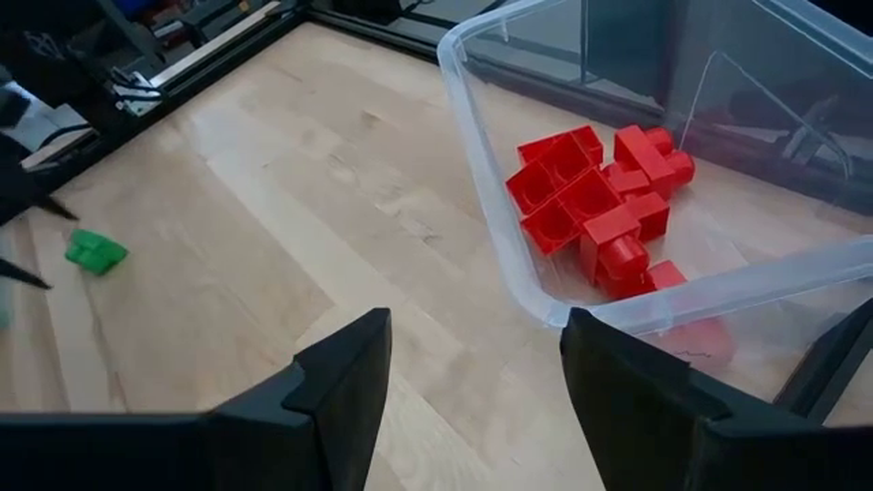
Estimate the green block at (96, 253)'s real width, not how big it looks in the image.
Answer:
around 3.9 cm
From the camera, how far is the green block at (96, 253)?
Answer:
around 49.1 cm
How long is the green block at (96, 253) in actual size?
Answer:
around 5.9 cm
